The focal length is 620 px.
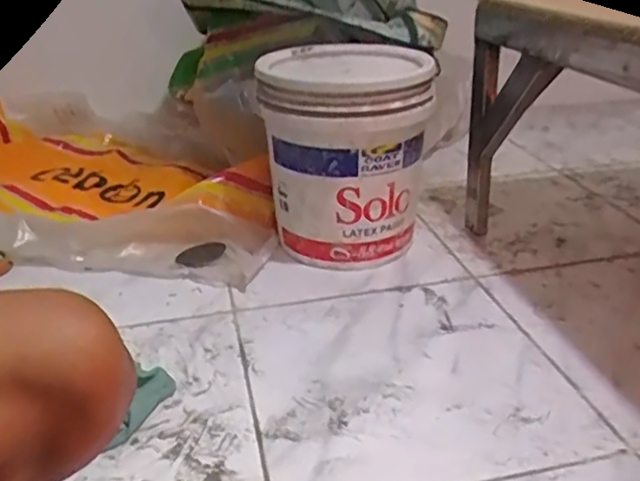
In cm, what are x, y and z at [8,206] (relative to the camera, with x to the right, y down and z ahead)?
(-57.8, -6.3, 115.5)

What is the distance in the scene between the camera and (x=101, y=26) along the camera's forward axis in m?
1.51

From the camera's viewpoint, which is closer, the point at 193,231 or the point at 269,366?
the point at 269,366

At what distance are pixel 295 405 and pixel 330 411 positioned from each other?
43 mm

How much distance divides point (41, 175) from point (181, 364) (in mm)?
671

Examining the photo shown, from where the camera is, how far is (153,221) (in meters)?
1.13

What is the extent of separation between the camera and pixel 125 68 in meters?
1.49

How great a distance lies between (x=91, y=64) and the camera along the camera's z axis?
1.54 meters

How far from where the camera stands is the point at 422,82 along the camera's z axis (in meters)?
0.85

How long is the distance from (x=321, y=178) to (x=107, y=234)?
17.25 inches

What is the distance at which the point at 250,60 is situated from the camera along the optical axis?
1.06 meters

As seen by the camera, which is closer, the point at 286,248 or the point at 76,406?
the point at 76,406

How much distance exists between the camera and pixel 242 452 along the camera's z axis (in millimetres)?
679

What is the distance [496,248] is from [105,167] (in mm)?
820

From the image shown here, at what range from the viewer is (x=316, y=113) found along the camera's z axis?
0.85 meters

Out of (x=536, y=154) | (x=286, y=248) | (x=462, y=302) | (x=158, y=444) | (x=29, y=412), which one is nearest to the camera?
(x=29, y=412)

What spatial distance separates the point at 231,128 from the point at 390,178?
0.35 m

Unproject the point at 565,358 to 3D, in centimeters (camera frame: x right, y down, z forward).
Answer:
(31.8, 15.2, 80.6)

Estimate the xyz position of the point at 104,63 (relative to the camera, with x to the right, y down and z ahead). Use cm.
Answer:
(-52.6, -43.0, 152.0)

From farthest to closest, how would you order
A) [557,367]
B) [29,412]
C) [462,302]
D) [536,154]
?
[536,154]
[462,302]
[557,367]
[29,412]

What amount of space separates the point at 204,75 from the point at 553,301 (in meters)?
0.70

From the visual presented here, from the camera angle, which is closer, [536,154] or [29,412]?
[29,412]

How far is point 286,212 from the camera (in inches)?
38.99
